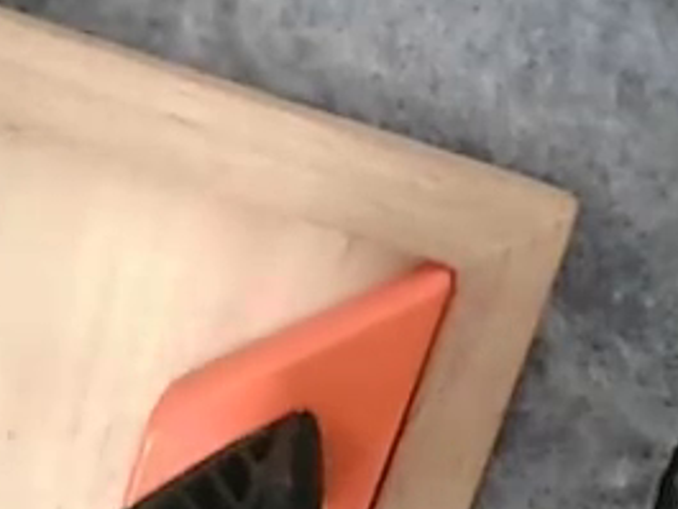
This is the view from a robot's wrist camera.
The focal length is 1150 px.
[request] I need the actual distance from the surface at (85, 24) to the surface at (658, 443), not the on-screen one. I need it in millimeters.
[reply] about 74 millimetres
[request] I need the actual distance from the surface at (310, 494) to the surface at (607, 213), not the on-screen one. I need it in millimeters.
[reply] about 42 millimetres
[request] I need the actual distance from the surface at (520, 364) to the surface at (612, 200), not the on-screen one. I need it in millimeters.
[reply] about 19 millimetres
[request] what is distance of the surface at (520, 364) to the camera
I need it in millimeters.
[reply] about 117 millimetres
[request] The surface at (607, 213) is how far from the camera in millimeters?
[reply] about 117 millimetres
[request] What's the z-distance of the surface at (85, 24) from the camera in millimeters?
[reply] about 116 millimetres
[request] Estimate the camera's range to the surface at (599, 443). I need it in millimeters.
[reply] about 123 millimetres
